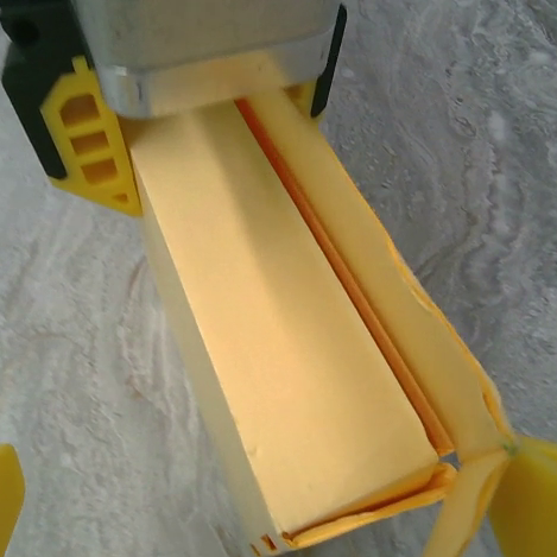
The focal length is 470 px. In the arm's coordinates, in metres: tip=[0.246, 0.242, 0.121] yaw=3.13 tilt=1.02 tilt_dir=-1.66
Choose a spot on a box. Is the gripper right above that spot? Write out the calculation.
Box: at (278, 369)
Where the gripper would land: (245, 469)
Offset right in the picture ≈ 0.009 m
Offset up in the picture ≈ 0.022 m
Picture right, in the arm's axes = (cos(yaw), sin(yaw)) = (cos(3.13), sin(3.13)) = (-1.000, 0.012)
Picture up, in the arm's axes = (-sin(yaw), cos(yaw)) = (-0.012, -1.000)
Move = offset right · picture right + offset up · picture up = 0.009 · (-1.000, 0.012) + 0.022 · (-0.012, -1.000) = (-0.009, -0.022) m
New position = tip + move = (0.246, 0.242) + (-0.009, -0.022) = (0.237, 0.220) m
Distance to move = √((-0.009)² + (-0.022)²) = 0.024 m
Lined up (within 0.02 m)? 0.024 ≥ 0.02, so no
